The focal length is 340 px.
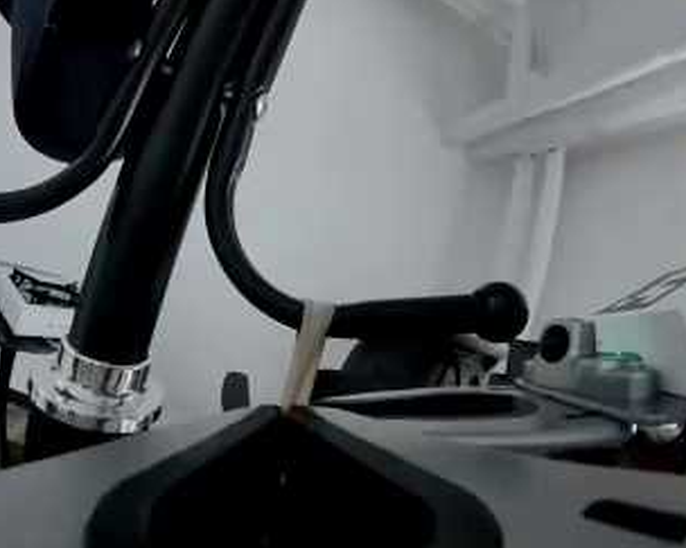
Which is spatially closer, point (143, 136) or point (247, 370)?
point (143, 136)

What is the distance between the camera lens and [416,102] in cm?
176.2

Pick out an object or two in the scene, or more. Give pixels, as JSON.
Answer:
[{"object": "cord", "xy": [308, 341]}]

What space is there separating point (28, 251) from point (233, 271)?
1.666 m

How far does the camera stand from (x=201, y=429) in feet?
0.294

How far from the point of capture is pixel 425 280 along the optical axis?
1.885m

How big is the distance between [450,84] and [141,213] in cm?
217.6

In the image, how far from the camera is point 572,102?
1306 millimetres

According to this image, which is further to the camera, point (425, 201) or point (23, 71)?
point (425, 201)

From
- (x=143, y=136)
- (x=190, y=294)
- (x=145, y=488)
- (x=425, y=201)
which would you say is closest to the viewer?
(x=145, y=488)

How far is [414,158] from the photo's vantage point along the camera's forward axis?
1782mm

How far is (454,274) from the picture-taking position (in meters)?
1.966

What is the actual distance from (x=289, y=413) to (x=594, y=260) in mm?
1752

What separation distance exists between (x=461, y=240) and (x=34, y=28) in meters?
2.053

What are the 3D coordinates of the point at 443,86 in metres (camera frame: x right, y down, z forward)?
(0.620, -1.073, 1.824)

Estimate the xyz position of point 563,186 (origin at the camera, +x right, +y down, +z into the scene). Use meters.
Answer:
(1.140, -0.422, 1.617)

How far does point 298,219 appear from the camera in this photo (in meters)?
1.567

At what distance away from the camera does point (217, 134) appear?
0.364 ft
